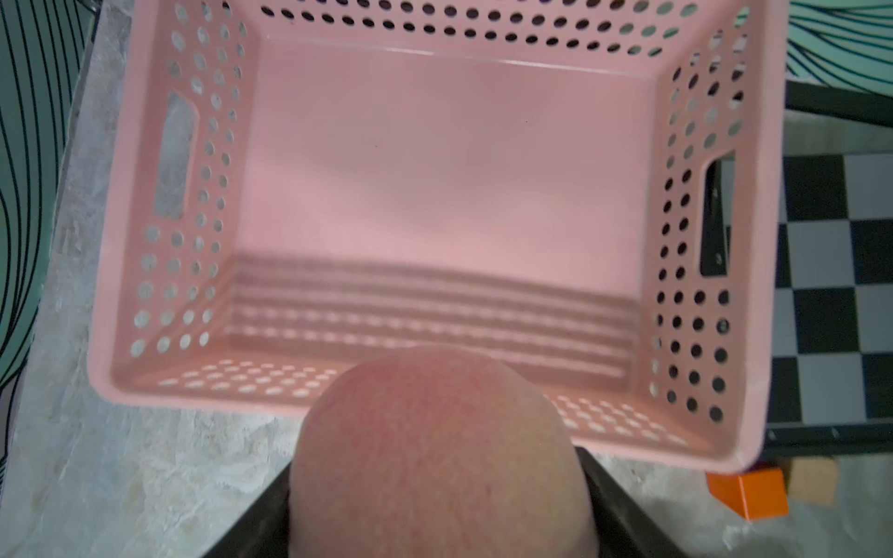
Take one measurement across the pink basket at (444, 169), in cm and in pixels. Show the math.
Physical span ≈ 33.9 cm
Edges: (113, 164), (775, 238)
Span in pixels = √((775 − 113)² + (238 − 164)²) = 666 px
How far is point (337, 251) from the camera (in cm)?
23.8
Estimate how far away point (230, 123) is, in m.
0.227
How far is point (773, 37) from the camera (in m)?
0.155
